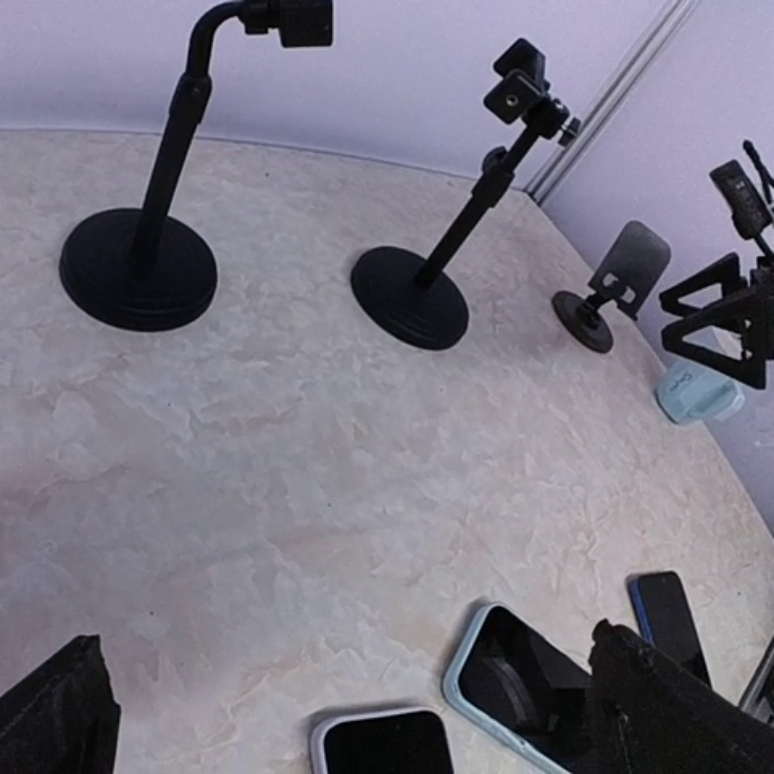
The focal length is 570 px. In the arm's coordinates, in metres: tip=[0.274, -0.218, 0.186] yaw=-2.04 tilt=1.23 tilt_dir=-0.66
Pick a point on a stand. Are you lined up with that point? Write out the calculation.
Stand: at (136, 266)
Spot straight below the gripper: (172, 742)
Gap right in the image ≈ -0.074 m
Gap up in the image ≈ 0.275 m
Image right, in the arm's axes = (cos(yaw), sin(yaw)) = (cos(-2.04), sin(-2.04)) = (-0.452, -0.892)
Image up, in the arm's axes = (-sin(yaw), cos(yaw)) = (0.892, -0.452)
Move = gap right · image right + gap up · image up = -0.074 · (-0.452, -0.892) + 0.275 · (0.892, -0.452) = (0.279, -0.058) m
Target = tip + move = (0.274, -0.218) + (0.279, -0.058) = (0.553, -0.276) m
Distance to move = √(0.279² + (-0.058)²) = 0.285 m
Lined up (within 0.02 m)? 0.285 ≥ 0.02, so no
